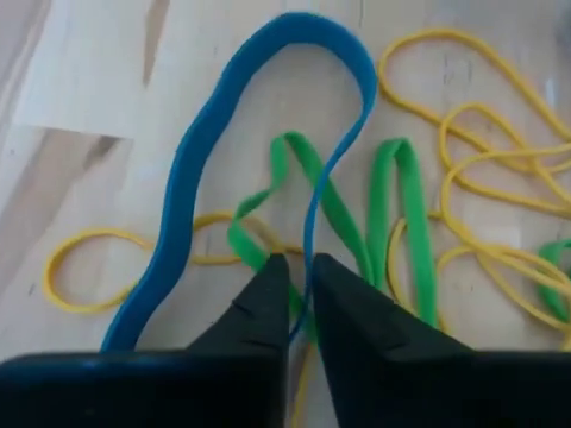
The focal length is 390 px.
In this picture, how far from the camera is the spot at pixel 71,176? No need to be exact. 12 centimetres
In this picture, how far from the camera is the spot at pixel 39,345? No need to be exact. 11 centimetres
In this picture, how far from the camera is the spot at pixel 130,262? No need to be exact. 12 centimetres
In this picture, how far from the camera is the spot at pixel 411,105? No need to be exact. 13 centimetres
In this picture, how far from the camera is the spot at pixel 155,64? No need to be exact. 13 centimetres
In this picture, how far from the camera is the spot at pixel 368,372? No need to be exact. 7 centimetres
